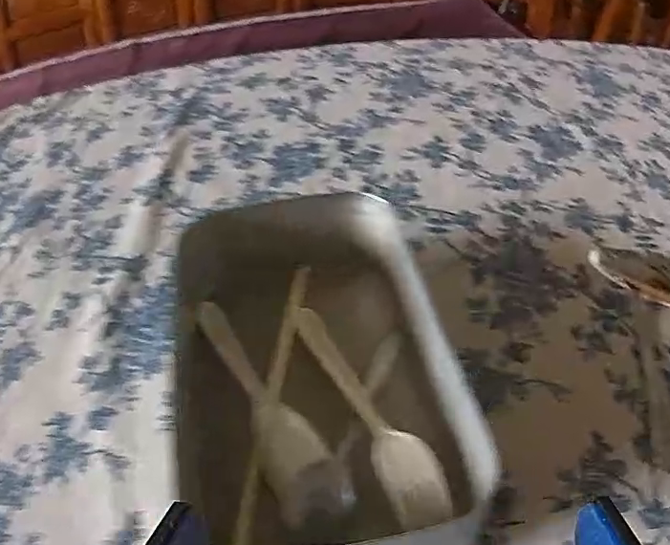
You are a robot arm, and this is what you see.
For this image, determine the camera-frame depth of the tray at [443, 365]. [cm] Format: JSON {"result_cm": 26}
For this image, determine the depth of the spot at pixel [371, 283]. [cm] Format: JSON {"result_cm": 35}
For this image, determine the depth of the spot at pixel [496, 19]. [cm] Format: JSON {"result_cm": 111}
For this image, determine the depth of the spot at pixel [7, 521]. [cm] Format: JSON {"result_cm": 25}
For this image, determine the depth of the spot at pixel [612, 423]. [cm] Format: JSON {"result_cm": 27}
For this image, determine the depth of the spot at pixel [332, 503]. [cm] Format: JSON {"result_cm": 24}
